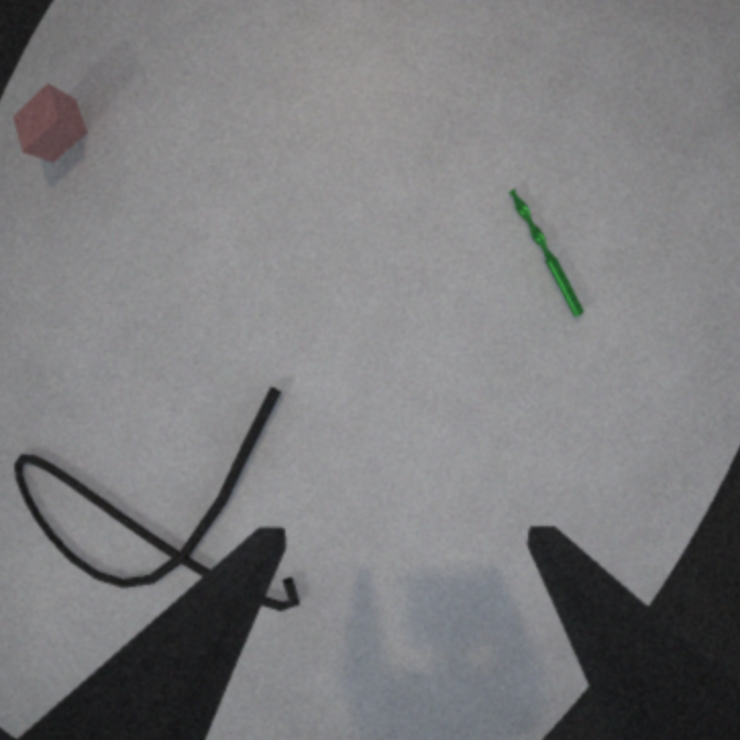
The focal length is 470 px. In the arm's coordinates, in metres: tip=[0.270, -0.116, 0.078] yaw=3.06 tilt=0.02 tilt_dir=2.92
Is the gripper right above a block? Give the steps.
Block: at (49, 123)
Where the gripper would land: (401, 415)
Gap right in the image ≈ -0.185 m
Gap up in the image ≈ 0.161 m
Image right, in the arm's axes = (cos(yaw), sin(yaw)) = (cos(3.06), sin(3.06)) = (-0.997, 0.082)
Image up, in the arm's axes = (-sin(yaw), cos(yaw)) = (-0.082, -0.997)
Move = gap right · image right + gap up · image up = -0.185 · (-0.997, 0.082) + 0.161 · (-0.082, -0.997) = (0.171, -0.176) m
Goal = tip + move = (0.270, -0.116) + (0.171, -0.176) = (0.441, -0.292) m
Distance to move = √(0.171² + (-0.176)²) = 0.245 m
Lined up (within 0.02 m)? 0.245 ≥ 0.02, so no
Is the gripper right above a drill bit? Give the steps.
Drill bit: at (549, 255)
Where the gripper would land: (401, 415)
Gap right in the image ≈ 0.072 m
Gap up in the image ≈ 0.078 m
Image right, in the arm's axes = (cos(yaw), sin(yaw)) = (cos(3.06), sin(3.06)) = (-0.997, 0.082)
Image up, in the arm's axes = (-sin(yaw), cos(yaw)) = (-0.082, -0.997)
Move = gap right · image right + gap up · image up = 0.072 · (-0.997, 0.082) + 0.078 · (-0.082, -0.997) = (-0.078, -0.072) m
Goal = tip + move = (0.270, -0.116) + (-0.078, -0.072) = (0.192, -0.188) m
Distance to move = √((-0.078)² + (-0.072)²) = 0.106 m
Lined up (within 0.02 m)? 0.106 ≥ 0.02, so no
